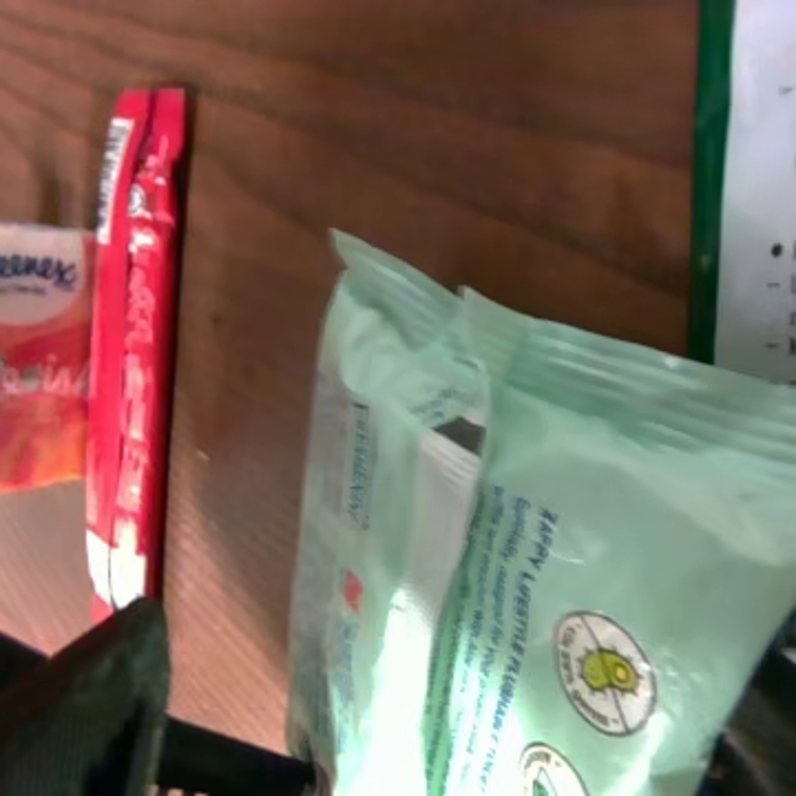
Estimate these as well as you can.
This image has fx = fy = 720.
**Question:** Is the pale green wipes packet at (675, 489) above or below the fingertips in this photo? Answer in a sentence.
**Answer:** The pale green wipes packet at (675, 489) appears above the fingertips in the photo.

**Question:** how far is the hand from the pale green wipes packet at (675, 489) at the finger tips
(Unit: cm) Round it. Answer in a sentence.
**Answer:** The gap between the jaw tips and the pale green wipes packet at (675, 489) is about 4 cm.

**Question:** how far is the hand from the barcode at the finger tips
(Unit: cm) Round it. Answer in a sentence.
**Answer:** The gap between the jaw tips and the barcode is about 15 cm.

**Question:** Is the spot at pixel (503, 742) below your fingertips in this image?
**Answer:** Yes.

